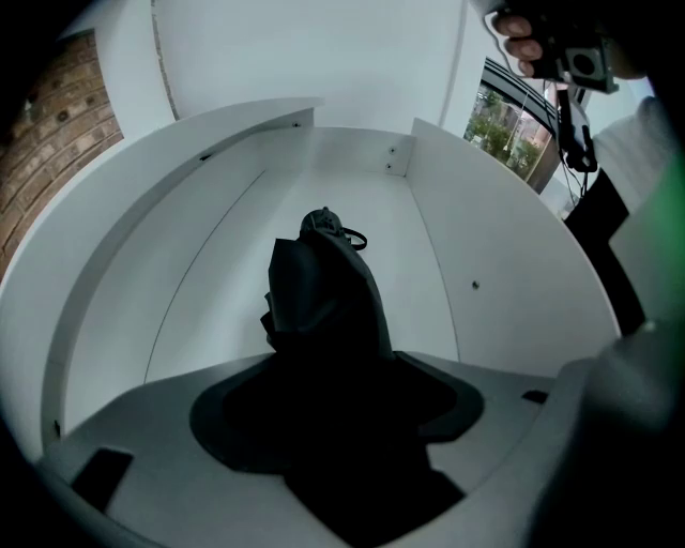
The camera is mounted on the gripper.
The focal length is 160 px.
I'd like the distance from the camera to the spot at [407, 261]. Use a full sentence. Relative to the camera, the spot at [407, 261] sits at a depth of 16.2 cm.
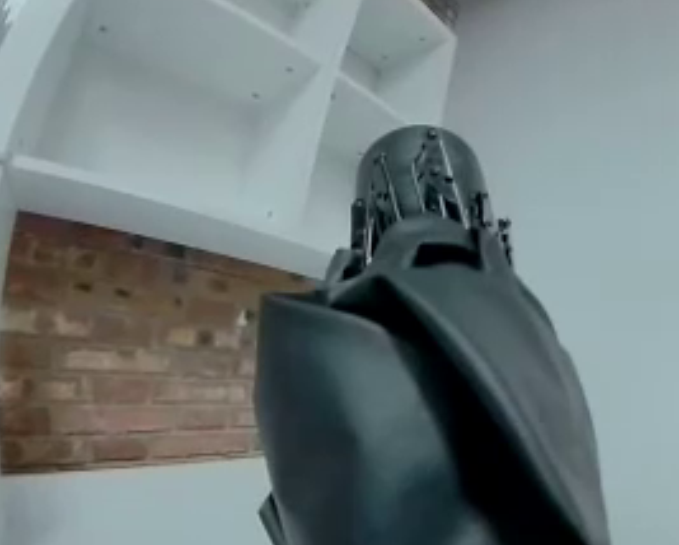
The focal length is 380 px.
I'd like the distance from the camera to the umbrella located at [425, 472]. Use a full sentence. Relative to the camera, the umbrella located at [425, 472] sits at a depth of 6.7 cm.
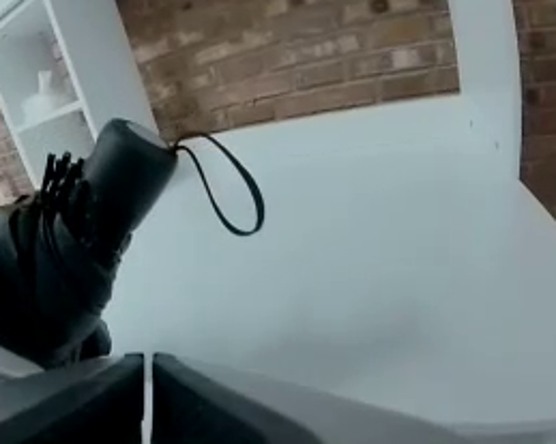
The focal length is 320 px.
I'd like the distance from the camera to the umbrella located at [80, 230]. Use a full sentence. Relative to the camera, the umbrella located at [80, 230] sits at a depth of 13.0 cm.
